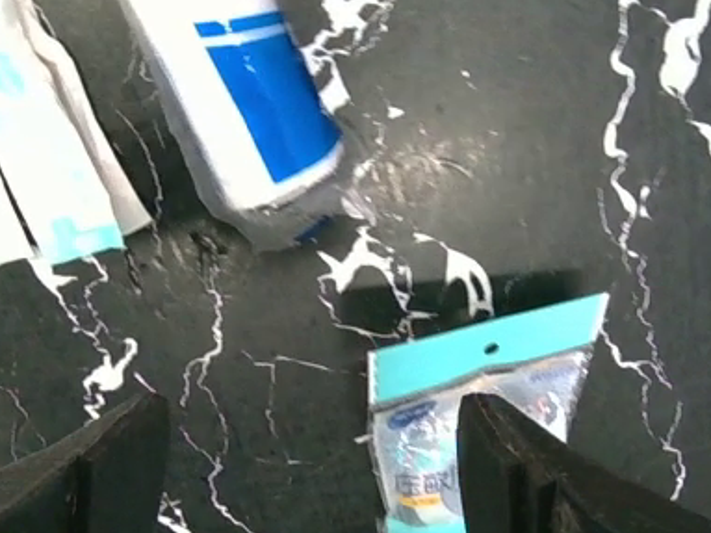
(1) Can you tell if pixel 374,104 is closer to the camera than pixel 615,522? (yes/no)
Solution: No.
(2) Pixel 535,506 — depth?
Solution: 9.0 cm.
(3) Of pixel 518,474 and pixel 234,355, which lies nearer to the camera?
Solution: Pixel 518,474.
(4) Can you tell how far pixel 375,195 is from the camera?
Solution: 21.7 cm.
